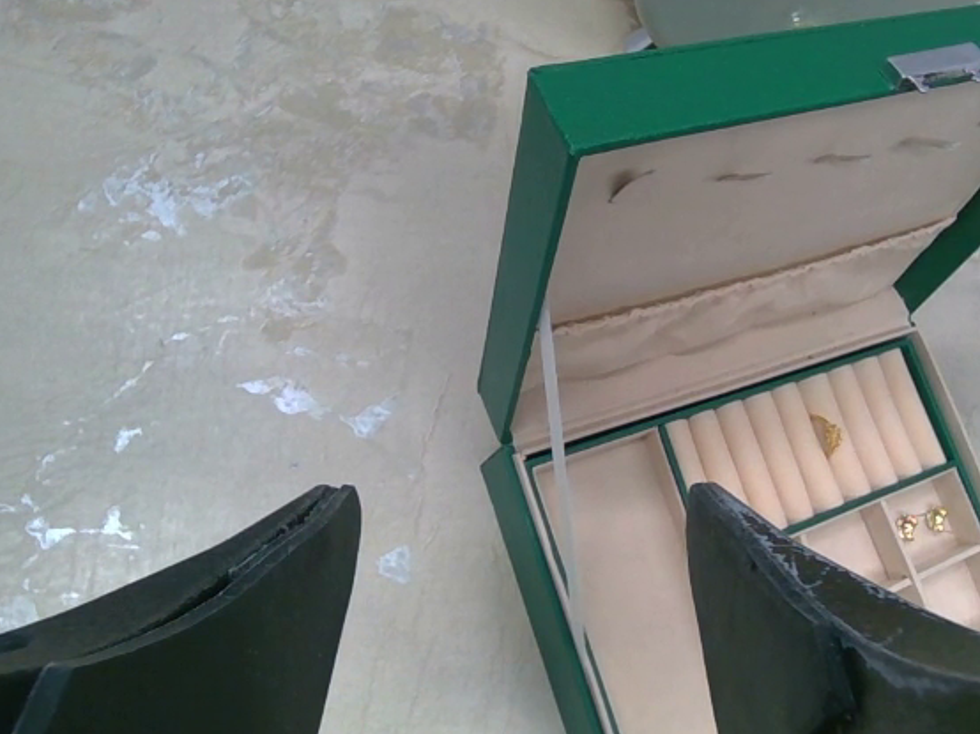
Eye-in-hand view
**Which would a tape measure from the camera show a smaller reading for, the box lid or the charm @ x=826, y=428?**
the box lid

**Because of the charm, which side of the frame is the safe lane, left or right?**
left

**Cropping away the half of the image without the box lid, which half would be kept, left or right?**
right

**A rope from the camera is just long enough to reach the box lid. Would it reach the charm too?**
no

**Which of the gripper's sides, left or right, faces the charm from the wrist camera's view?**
right

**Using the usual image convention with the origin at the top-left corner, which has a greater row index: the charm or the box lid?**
the charm

